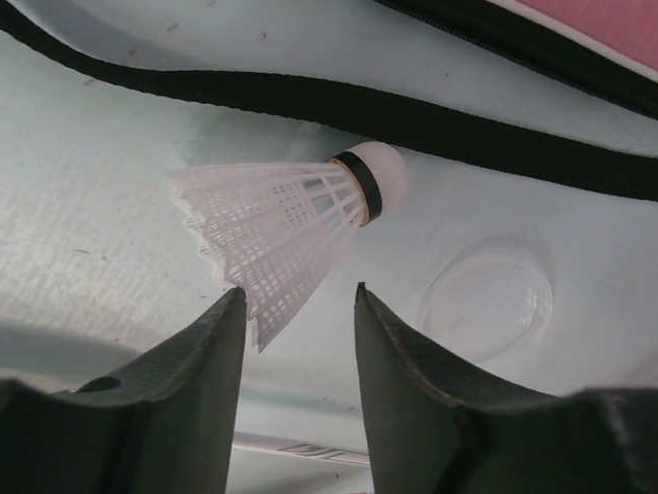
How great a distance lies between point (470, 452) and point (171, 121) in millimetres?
139

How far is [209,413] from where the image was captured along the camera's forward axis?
8.2 cm

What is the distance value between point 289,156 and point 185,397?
0.113 metres

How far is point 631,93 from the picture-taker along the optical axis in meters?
0.176

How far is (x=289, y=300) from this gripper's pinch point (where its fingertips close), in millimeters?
10

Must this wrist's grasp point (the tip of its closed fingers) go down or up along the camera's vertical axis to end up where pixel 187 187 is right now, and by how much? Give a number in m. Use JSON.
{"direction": "up", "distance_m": 0.038}

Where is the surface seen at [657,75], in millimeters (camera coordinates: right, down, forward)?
(122, -64, 170)

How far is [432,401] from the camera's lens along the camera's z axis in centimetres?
6.2

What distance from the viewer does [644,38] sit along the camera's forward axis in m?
0.164

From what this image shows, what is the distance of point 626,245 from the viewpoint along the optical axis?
0.219 meters

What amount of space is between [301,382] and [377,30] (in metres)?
0.151

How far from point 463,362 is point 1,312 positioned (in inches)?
6.66

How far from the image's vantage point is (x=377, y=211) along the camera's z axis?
152 millimetres

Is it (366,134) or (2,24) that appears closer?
(2,24)

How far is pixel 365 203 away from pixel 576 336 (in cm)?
15.8

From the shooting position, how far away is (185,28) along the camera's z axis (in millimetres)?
140

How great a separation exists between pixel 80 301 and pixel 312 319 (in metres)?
0.095

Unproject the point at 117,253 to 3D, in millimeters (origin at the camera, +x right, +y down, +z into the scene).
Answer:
(-81, 3, 164)

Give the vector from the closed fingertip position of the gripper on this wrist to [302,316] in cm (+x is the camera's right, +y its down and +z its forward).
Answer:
(-0.1, 1.3, 4.5)

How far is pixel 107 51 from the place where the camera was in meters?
0.137

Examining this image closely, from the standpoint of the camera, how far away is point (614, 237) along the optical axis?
215mm

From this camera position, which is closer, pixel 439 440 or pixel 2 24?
pixel 439 440

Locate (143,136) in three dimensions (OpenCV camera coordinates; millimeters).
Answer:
(-64, -38, 150)

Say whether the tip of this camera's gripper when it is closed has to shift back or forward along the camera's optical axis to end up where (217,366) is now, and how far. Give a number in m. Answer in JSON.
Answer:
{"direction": "back", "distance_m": 0.058}

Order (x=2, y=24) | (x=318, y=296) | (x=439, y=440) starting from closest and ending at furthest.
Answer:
(x=439, y=440) < (x=2, y=24) < (x=318, y=296)

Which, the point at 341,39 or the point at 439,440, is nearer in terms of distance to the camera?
the point at 439,440

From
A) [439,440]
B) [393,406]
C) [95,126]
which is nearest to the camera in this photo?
[439,440]
